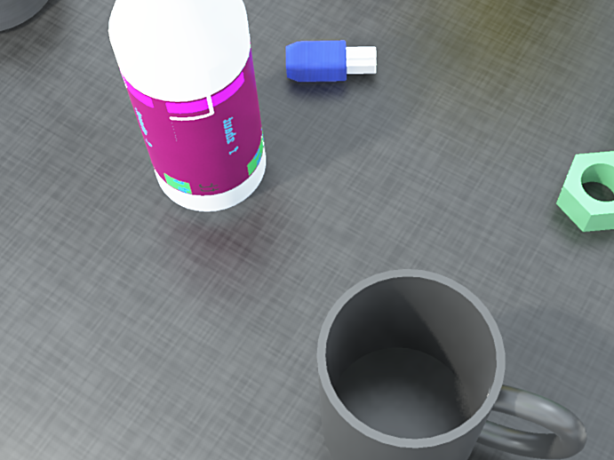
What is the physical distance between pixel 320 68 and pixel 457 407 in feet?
0.593

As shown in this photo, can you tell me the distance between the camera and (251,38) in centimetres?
50.0

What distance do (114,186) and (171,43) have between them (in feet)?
0.421

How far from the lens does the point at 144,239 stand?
0.448 meters

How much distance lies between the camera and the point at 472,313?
0.349 meters

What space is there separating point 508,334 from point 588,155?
93mm

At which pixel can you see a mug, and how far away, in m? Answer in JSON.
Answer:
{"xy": [424, 383], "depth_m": 0.407}

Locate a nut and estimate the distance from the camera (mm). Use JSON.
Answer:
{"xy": [607, 175], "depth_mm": 446}

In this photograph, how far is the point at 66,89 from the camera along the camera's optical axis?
48.9 cm

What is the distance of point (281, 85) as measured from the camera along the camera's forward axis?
1.594ft

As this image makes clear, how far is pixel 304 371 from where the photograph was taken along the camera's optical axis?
0.416 meters

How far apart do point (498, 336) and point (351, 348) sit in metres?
0.077

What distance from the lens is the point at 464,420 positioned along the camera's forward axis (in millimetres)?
399

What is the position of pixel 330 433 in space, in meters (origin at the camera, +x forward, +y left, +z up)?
(0.369, -0.009, -0.079)

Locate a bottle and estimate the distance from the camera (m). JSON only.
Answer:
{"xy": [189, 76], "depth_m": 0.360}

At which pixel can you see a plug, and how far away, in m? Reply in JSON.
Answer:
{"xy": [328, 60], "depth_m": 0.474}

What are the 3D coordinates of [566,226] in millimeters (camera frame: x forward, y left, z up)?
(444, -121, 2)

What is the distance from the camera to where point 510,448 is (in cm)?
37.5
